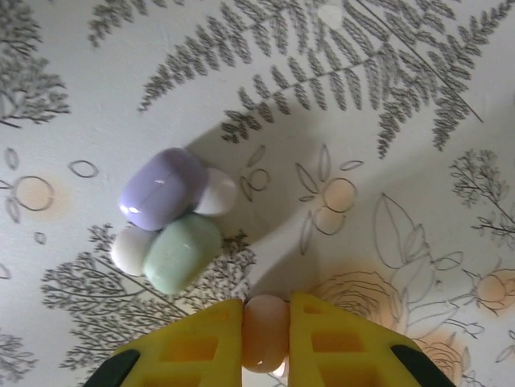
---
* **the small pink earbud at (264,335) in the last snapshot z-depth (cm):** 8.5
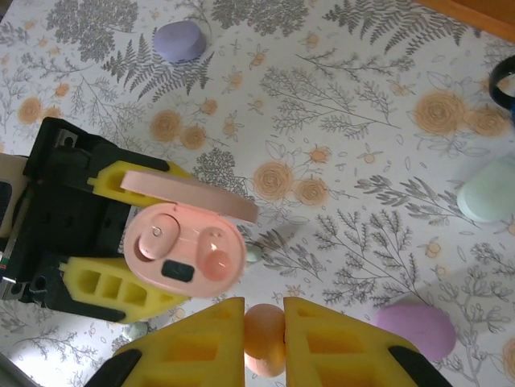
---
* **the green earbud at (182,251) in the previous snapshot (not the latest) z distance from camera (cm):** 7.5
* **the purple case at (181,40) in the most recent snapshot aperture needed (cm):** 6.0
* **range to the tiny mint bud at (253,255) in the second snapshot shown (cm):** 31.1
